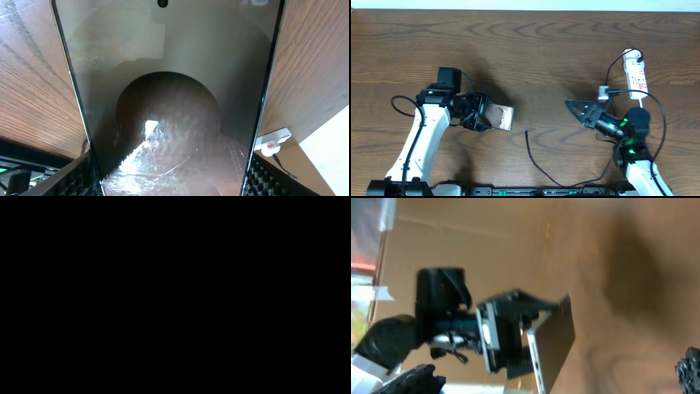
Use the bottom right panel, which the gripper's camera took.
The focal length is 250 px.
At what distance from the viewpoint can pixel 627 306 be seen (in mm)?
377

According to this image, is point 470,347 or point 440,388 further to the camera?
point 470,347

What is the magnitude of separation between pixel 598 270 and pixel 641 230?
149 mm

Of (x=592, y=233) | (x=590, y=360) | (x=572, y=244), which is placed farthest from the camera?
(x=572, y=244)

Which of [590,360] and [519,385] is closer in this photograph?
[590,360]

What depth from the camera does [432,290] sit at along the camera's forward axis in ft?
1.223

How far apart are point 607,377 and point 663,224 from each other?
26.0 centimetres

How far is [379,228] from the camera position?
2.915 feet

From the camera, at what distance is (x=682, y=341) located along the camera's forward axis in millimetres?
263

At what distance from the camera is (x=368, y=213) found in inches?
34.65

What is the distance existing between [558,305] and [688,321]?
149mm

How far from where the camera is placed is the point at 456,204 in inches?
36.51

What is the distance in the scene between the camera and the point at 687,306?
26.0cm

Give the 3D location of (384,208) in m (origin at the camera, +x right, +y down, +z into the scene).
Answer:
(-0.485, -0.306, 0.888)

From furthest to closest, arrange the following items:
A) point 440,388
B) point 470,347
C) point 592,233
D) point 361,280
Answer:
point 361,280
point 592,233
point 470,347
point 440,388

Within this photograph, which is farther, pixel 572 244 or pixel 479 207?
pixel 479 207

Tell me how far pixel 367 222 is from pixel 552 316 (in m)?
0.861

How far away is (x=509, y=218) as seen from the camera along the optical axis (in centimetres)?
96.3

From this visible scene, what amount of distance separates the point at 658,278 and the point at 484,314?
23.4cm

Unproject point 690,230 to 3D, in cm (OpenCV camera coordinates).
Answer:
(19.0, -7.6, 26.5)

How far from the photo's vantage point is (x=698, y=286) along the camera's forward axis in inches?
9.71

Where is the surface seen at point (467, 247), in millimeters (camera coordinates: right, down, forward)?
(-214, -183, 942)

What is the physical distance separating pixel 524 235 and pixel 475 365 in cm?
52.8
